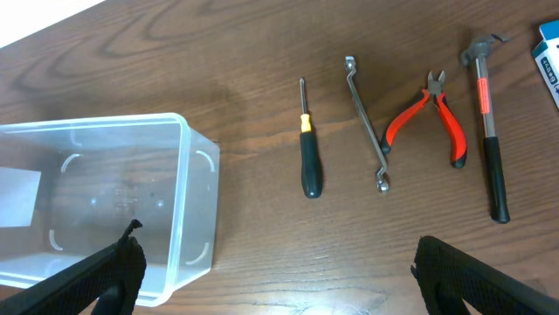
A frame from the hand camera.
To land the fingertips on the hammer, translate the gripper 20 cm to the right, 5 cm up and 22 cm forward.
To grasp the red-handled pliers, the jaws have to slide right.
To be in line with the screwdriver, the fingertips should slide 4 cm to the right.
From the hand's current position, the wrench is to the right.
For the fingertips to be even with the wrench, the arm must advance 19 cm.
